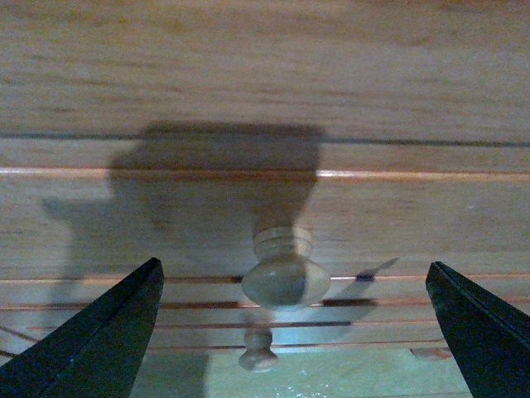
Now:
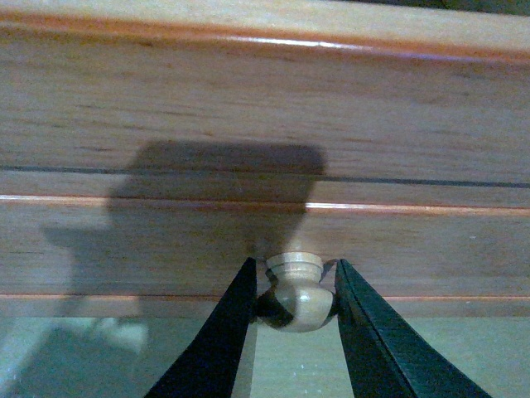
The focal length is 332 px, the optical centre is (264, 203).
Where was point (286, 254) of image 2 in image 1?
moved
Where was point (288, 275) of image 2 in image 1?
moved
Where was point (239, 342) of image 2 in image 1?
on the gripper
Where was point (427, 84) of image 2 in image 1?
moved
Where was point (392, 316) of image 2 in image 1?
on the gripper
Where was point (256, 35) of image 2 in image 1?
out of view
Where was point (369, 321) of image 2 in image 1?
on the gripper
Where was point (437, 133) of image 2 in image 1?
moved
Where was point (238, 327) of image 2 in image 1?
on the gripper
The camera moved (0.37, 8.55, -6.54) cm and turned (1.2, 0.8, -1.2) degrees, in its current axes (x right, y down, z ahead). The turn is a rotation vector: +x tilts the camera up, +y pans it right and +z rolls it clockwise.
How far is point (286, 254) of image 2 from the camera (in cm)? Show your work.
Match in image 1: it moved, so can't triangulate
Estimated depth ≈ 9.1 cm
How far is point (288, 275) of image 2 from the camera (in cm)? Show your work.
Match in image 1: it moved, so can't triangulate
Estimated depth ≈ 8.8 cm
